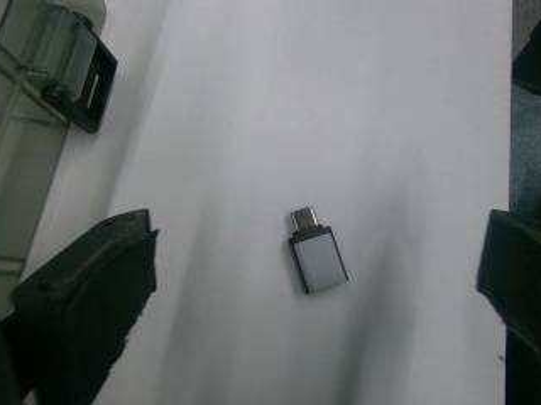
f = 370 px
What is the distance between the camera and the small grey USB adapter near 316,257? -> roughly 11 cm
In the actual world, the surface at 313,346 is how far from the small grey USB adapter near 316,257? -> roughly 3 cm
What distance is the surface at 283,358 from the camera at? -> roughly 11 cm
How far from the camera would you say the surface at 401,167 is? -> roughly 13 cm
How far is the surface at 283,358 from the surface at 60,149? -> roughly 10 cm
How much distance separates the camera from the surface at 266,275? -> roughly 12 cm
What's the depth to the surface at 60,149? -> roughly 12 cm
